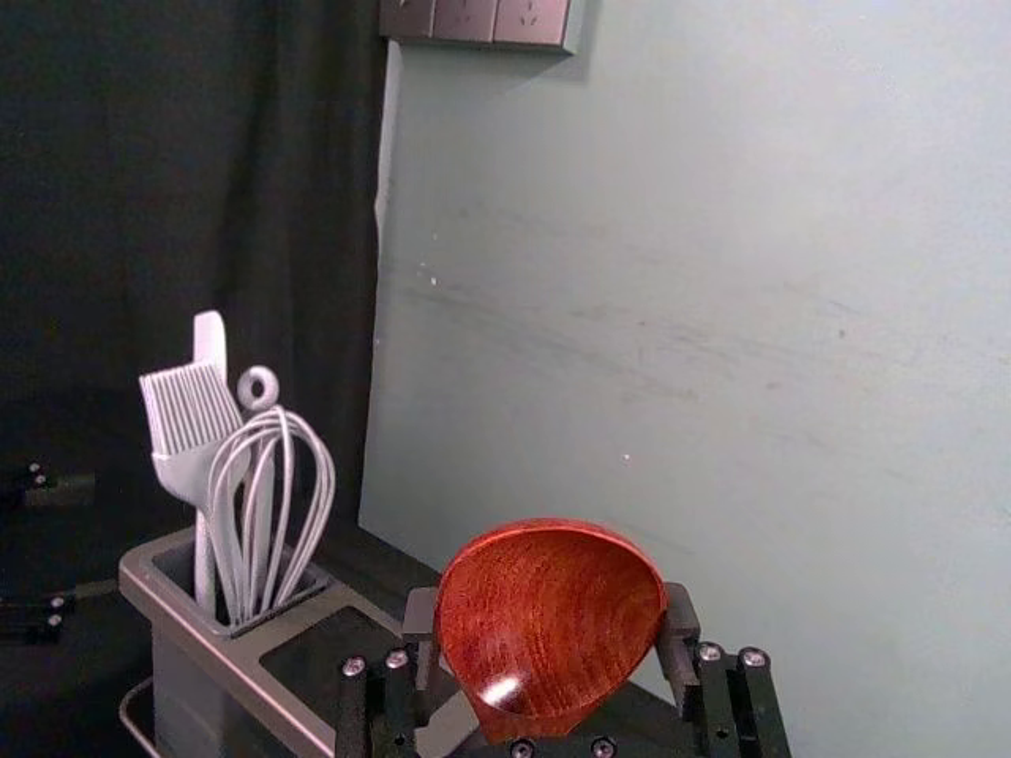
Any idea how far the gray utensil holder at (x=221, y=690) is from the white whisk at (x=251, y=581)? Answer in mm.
42 millimetres

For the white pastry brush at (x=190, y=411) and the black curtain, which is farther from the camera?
the black curtain

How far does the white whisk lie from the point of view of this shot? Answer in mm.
252 millimetres

